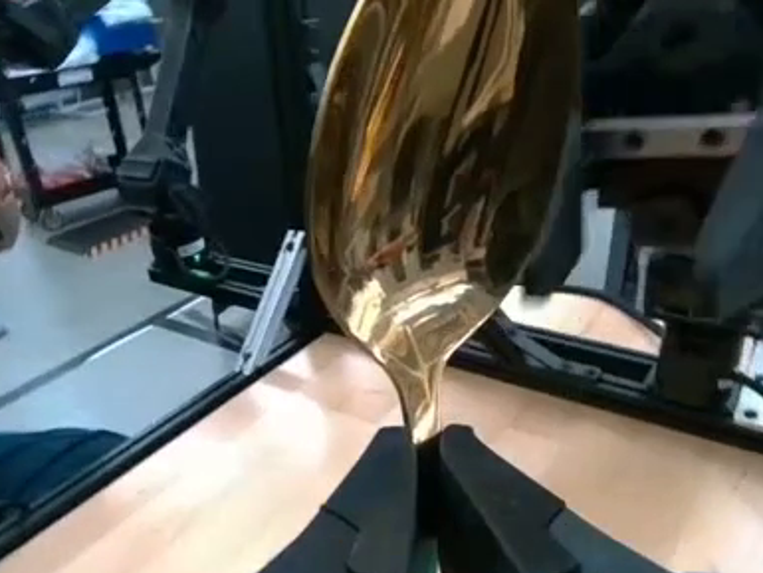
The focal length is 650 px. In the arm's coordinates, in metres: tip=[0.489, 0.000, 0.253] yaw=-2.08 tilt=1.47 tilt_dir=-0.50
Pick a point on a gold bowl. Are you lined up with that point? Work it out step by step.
Gold bowl: pixel (448, 161)
Where the gripper would land, going straight down: (420, 465)
Gap right in the image ≈ 0.005 m
Gap up in the image ≈ 0.006 m
Image right, in the arm's axes = (cos(yaw), sin(yaw)) = (cos(-2.08), sin(-2.08)) = (-0.487, -0.873)
Image up, in the arm's axes = (-sin(yaw), cos(yaw)) = (0.873, -0.487)
Move = gap right * image right + gap up * image up = 0.005 * (-0.487, -0.873) + 0.006 * (0.873, -0.487) = (0.003, -0.007) m
New position = tip + move = (0.489, 0.000) + (0.003, -0.007) = (0.492, -0.007) m
Length of the move = sqrt(0.003^2 + (-0.007)^2) = 0.008 m
Lined up (within 0.02 m)? 0.008 < 0.02, so yes
